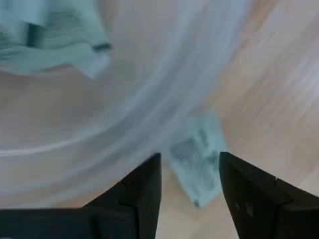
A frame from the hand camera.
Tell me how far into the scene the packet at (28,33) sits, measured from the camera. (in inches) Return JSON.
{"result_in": 3}
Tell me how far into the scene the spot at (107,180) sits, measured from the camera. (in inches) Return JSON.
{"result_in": 4}
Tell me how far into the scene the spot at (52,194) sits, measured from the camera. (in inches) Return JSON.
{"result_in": 4}
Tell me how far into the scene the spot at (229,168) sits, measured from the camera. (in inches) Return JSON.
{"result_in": 4}
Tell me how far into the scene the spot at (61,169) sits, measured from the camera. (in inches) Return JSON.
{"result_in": 4}
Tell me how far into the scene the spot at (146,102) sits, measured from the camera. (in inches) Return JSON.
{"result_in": 4}
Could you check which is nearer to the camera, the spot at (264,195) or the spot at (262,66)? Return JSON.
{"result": "spot at (264,195)"}
